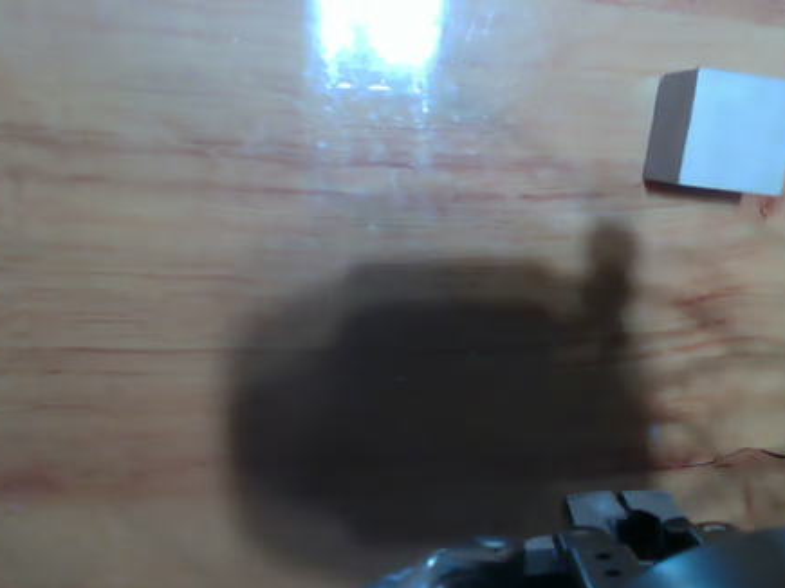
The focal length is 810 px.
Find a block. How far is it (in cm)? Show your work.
Pixel: (724, 110)
Edges: (714, 189), (731, 73)
Size in the image = √((731 − 714)² + (189 − 73)²) = 117 px
True size ≈ 5.0 cm
Distance from the camera = focal length × true size / size in the image = 810 × 5.0 / 117 = 34.6 cm
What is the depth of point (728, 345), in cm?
43.8
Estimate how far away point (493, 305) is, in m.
0.42
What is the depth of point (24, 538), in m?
0.42
